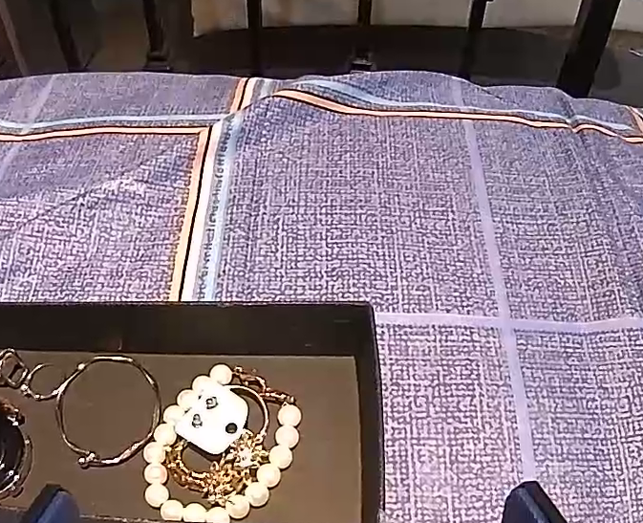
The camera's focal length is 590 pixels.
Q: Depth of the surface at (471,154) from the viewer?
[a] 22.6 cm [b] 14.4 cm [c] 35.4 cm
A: c
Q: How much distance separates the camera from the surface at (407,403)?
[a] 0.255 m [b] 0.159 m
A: a
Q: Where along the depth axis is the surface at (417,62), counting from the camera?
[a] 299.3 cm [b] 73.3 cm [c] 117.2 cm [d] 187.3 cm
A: c
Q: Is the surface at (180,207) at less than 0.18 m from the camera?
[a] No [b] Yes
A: a
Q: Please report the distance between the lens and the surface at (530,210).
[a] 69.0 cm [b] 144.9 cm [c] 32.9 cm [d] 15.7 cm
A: c
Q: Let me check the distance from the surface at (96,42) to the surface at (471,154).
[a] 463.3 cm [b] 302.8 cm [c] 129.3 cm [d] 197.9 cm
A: c
